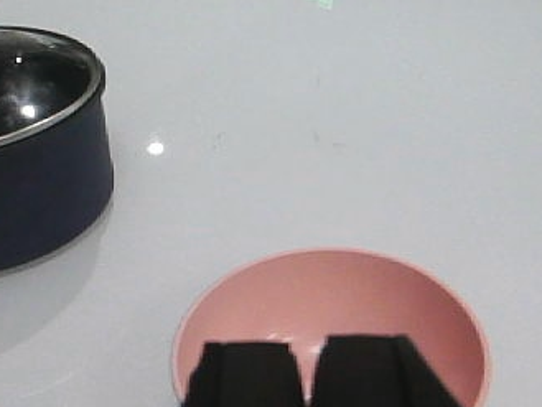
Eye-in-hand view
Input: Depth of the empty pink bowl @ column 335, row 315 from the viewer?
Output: Approximately 40.5 centimetres
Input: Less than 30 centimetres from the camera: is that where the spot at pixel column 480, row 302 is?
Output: No
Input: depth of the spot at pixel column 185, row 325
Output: Approximately 36.1 centimetres
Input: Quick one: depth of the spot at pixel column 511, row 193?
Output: Approximately 53.9 centimetres
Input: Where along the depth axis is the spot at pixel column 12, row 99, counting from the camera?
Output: Approximately 47.4 centimetres
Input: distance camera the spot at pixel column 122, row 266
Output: Approximately 48.7 centimetres
